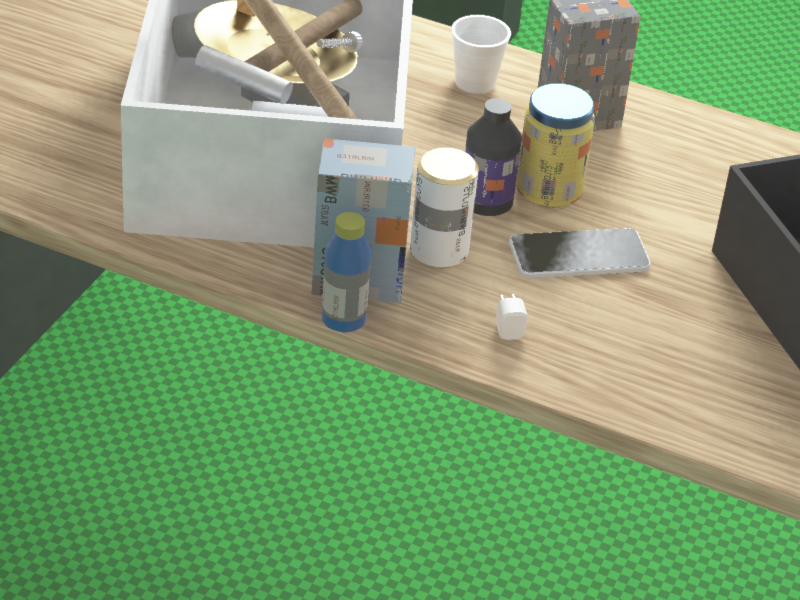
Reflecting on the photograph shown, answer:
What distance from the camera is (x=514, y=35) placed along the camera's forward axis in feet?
12.376

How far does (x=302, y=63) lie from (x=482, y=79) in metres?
0.330

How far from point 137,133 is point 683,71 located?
1817mm

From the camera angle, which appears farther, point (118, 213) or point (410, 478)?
point (410, 478)

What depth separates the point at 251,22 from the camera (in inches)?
93.04

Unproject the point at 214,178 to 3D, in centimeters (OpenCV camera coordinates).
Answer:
(-20.2, -13.2, 215.7)

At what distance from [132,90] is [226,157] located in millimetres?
123

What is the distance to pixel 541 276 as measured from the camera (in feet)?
7.203

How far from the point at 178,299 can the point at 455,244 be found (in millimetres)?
1026

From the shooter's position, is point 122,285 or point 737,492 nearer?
point 737,492

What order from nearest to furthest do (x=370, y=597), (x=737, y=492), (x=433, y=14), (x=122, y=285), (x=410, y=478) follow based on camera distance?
(x=737, y=492) → (x=370, y=597) → (x=410, y=478) → (x=122, y=285) → (x=433, y=14)

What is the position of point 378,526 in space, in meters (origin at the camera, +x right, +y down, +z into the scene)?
(-0.030, 0.316, 2.769)

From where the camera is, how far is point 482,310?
2.148 meters

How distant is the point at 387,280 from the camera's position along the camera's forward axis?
212.8cm

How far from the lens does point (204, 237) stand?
2.209 metres

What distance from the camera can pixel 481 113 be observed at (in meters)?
2.439

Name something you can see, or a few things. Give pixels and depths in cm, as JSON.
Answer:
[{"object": "bottle", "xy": [494, 157], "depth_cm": 222.6}, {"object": "can", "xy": [443, 207], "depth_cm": 214.0}]

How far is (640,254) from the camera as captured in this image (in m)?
2.230
